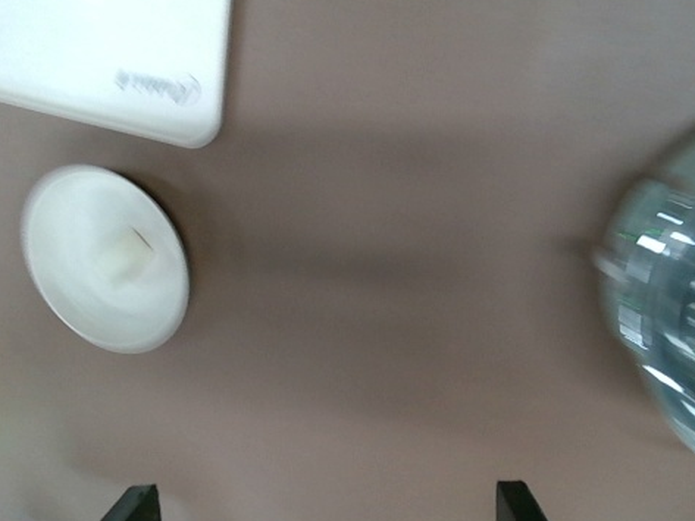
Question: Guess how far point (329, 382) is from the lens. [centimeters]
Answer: 58.7

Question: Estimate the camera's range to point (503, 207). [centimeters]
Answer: 48.1

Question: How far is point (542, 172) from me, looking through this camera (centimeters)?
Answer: 46.3

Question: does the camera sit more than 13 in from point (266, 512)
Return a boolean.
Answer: true

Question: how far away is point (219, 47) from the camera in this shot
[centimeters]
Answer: 51.8

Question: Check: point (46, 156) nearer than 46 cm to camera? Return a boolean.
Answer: false

